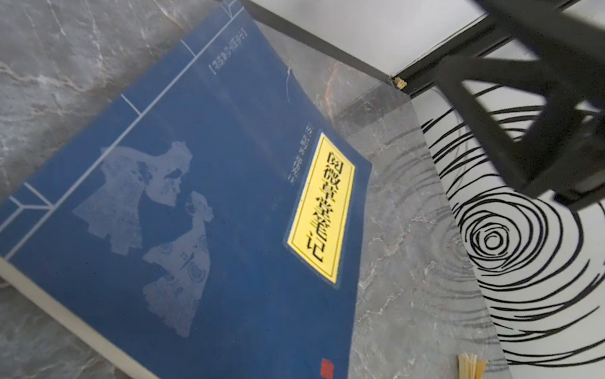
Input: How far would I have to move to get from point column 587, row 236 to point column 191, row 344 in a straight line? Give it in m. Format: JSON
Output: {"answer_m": 0.495}
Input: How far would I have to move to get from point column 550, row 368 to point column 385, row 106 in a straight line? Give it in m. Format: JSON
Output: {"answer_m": 0.352}
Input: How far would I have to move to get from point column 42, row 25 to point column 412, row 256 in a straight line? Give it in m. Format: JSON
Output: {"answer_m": 0.288}
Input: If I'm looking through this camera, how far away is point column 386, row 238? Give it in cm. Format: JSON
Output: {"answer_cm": 29.3}
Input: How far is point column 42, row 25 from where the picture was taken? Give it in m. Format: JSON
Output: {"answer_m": 0.118}
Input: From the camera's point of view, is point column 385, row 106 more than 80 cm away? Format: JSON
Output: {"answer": false}
